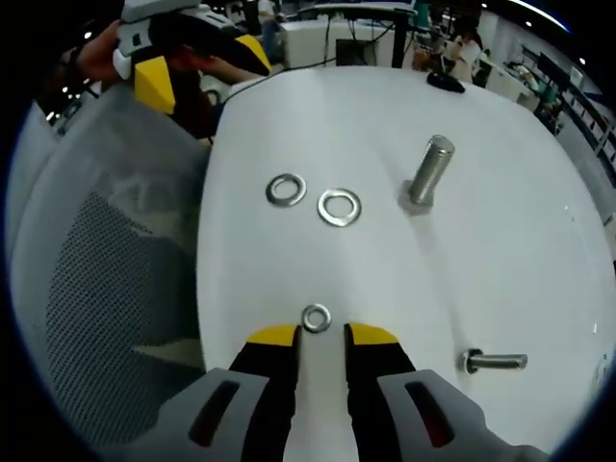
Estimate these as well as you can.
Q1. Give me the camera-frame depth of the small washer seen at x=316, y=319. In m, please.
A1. 0.13 m

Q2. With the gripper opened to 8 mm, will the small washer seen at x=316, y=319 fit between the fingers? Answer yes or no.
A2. No

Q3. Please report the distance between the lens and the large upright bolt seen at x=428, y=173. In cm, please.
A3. 12 cm

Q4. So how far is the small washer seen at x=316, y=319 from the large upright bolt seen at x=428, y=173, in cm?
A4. 13 cm

